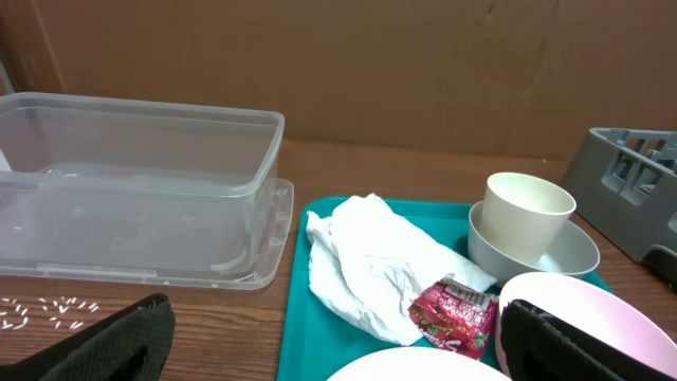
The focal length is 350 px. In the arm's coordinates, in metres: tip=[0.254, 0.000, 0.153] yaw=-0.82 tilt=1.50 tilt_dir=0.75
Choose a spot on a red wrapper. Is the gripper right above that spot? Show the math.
Red wrapper: pixel (455, 315)
Spot straight below the gripper: below the image
Error right in the image ≈ 0.102 m
Error up in the image ≈ 0.114 m
Image right, in the arm's axes = (cos(yaw), sin(yaw)) = (cos(-0.82), sin(-0.82)) = (0.682, -0.731)
Image up, in the arm's axes = (-sin(yaw), cos(yaw)) = (0.731, 0.682)
Move = error right × image right + error up × image up = 0.102 × (0.682, -0.731) + 0.114 × (0.731, 0.682) = (0.153, 0.003) m
Goal = tip + move = (0.254, 0.000) + (0.153, 0.003) = (0.407, 0.003) m
Distance to move = √(0.153² + 0.003²) = 0.153 m
Lined up (within 0.02 m)? 0.153 ≥ 0.02, so no
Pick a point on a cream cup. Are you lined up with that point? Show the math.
Cream cup: pixel (526, 212)
Spot straight below the gripper: below the image
Error right in the image ≈ 0.167 m
Error up in the image ≈ 0.179 m
Image right, in the arm's axes = (cos(yaw), sin(yaw)) = (cos(-0.82), sin(-0.82)) = (0.682, -0.731)
Image up, in the arm's axes = (-sin(yaw), cos(yaw)) = (0.731, 0.682)
Move = error right × image right + error up × image up = 0.167 × (0.682, -0.731) + 0.179 × (0.731, 0.682) = (0.245, 0.000) m
Goal = tip + move = (0.254, 0.000) + (0.245, 0.000) = (0.499, 0.000) m
Distance to move = √(0.245² + 0.000²) = 0.245 m
Lined up (within 0.02 m)? 0.245 ≥ 0.02, so no
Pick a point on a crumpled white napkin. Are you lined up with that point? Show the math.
Crumpled white napkin: pixel (364, 269)
Spot straight below the gripper: below the image
Error right in the image ≈ 0.035 m
Error up in the image ≈ 0.164 m
Image right, in the arm's axes = (cos(yaw), sin(yaw)) = (cos(-0.82), sin(-0.82)) = (0.682, -0.731)
Image up, in the arm's axes = (-sin(yaw), cos(yaw)) = (0.731, 0.682)
Move = error right × image right + error up × image up = 0.035 × (0.682, -0.731) + 0.164 × (0.731, 0.682) = (0.144, 0.086) m
Goal = tip + move = (0.254, 0.000) + (0.144, 0.086) = (0.398, 0.086) m
Distance to move = √(0.144² + 0.086²) = 0.168 m
Lined up (within 0.02 m)? 0.168 ≥ 0.02, so no
